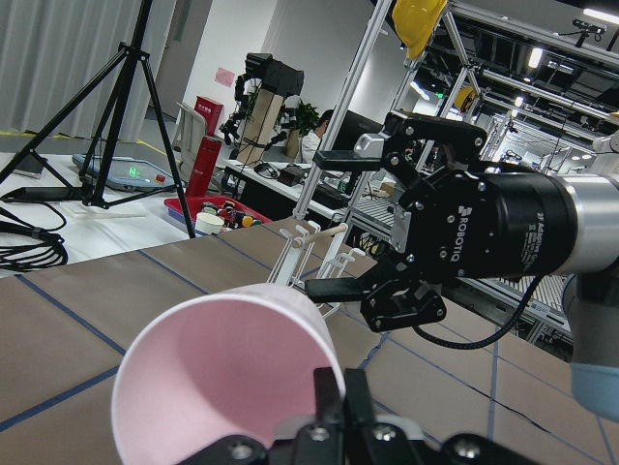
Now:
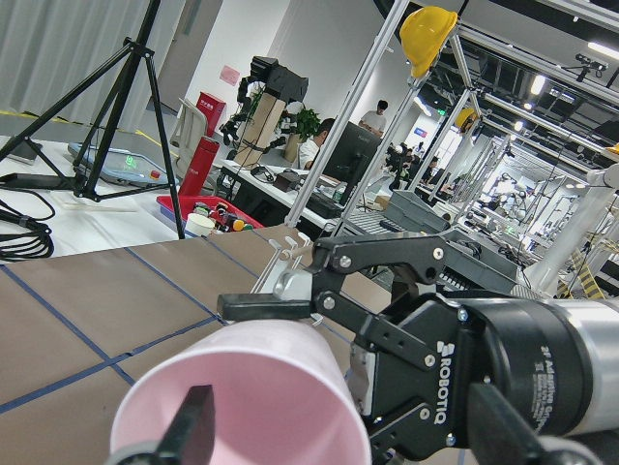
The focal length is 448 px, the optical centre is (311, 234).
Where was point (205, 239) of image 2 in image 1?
[216, 237]
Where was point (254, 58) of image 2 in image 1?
[248, 55]
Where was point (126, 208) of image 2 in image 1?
[134, 214]
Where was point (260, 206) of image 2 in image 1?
[266, 204]
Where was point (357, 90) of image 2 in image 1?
[354, 76]
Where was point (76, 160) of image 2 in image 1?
[82, 170]
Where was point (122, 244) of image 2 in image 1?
[134, 248]
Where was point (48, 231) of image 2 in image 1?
[61, 240]
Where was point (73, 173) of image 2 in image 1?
[79, 183]
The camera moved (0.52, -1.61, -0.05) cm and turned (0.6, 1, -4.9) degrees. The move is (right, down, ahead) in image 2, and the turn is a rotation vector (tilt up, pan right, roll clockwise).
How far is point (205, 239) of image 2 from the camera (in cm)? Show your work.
In image 1: (216, 237)
Lens distortion: small
With the camera's turn undone = (216, 237) rotated by (-0.6, -1, 4.9) degrees = (208, 233)
Shift in y = 233 - 239 = -6 px, too small to triangulate
Depth: about 109.5 cm
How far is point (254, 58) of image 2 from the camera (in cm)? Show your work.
In image 1: (248, 55)
Lens distortion: small
With the camera's turn undone = (248, 55) rotated by (-0.6, -1, 4.9) degrees = (256, 55)
Shift in y = 55 - 58 = -3 px, too small to triangulate
Depth: about 215.0 cm
